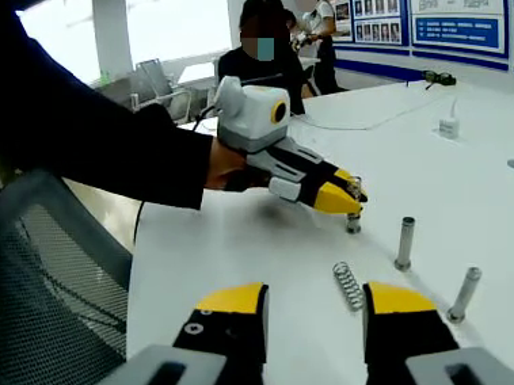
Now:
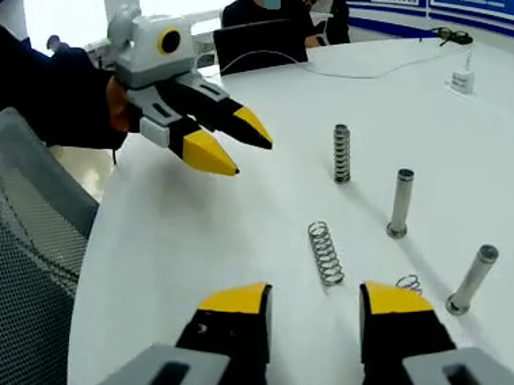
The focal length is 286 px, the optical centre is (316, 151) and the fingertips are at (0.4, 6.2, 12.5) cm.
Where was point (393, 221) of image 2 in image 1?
[400, 257]
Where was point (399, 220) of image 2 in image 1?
[404, 256]
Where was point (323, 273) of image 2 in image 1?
[350, 300]
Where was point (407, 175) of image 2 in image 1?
[409, 222]
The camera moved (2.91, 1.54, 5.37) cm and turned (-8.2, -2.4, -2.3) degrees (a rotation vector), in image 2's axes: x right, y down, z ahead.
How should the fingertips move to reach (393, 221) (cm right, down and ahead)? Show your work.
Same point in image 1: (400, 257)
Lens distortion: too large to triangulate
Estimated depth ≈ 20.6 cm
Right of the camera ≈ 5.9 cm
Down from the camera ≈ 5.3 cm
From the fingertips = (right, down, depth) - fingertips = (5.9, 5.3, 20.6) - (0.4, 6.2, 12.5) = (5.5, -0.9, 8.1) cm
Between the fingers? no
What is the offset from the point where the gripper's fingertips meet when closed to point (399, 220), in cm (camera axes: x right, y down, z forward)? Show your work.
Same point in image 1: (404, 256)
Lens distortion: too large to triangulate
Estimated depth ≈ 20.1 cm
Right of the camera ≈ 6.1 cm
Down from the camera ≈ 5.1 cm
From the fingertips = (right, down, depth) - fingertips = (6.1, 5.1, 20.1) - (0.4, 6.2, 12.5) = (5.7, -1.1, 7.6) cm
Between the fingers? no
